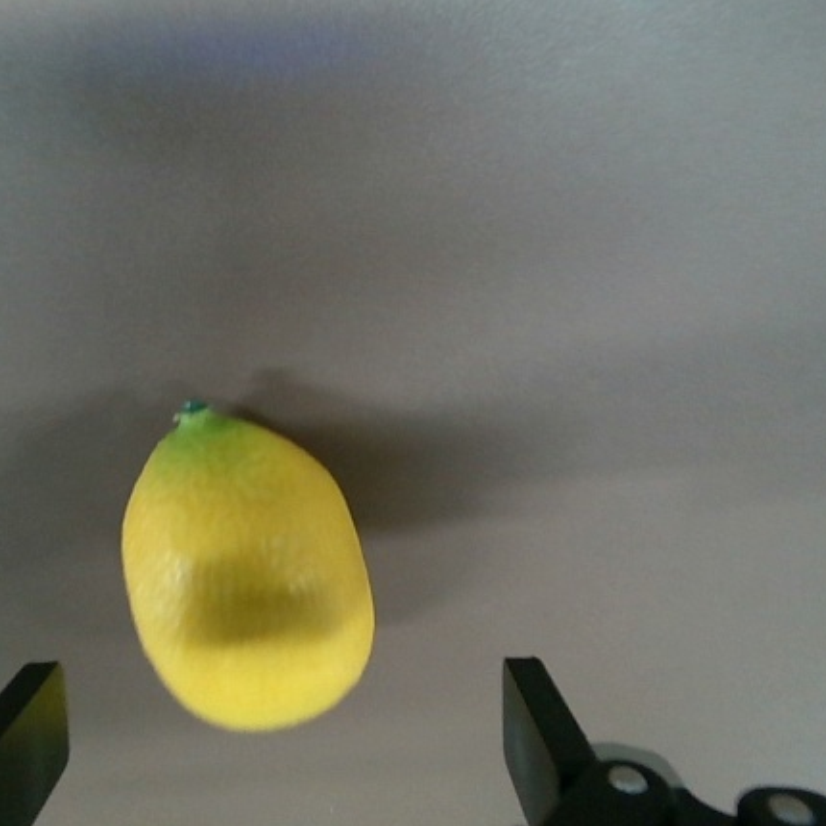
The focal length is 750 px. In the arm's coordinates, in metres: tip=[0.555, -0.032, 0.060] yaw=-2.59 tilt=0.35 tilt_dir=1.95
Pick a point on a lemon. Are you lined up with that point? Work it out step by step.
Lemon: pixel (246, 579)
Where the gripper would land: (294, 612)
Gap right in the picture ≈ -0.011 m
Gap up in the picture ≈ 0.008 m
Picture right, in the arm's axes = (cos(yaw), sin(yaw)) = (cos(-2.59), sin(-2.59)) = (-0.852, -0.524)
Picture up, in the arm's axes = (-sin(yaw), cos(yaw)) = (0.524, -0.852)
Move = gap right * picture right + gap up * picture up = -0.011 * (-0.852, -0.524) + 0.008 * (0.524, -0.852) = (0.014, -0.001) m
Target = tip + move = (0.555, -0.032) + (0.014, -0.001) = (0.569, -0.033) m
Length of the move = sqrt(0.014^2 + (-0.001)^2) = 0.014 m
Lined up (within 0.02 m)? 0.014 < 0.02, so yes
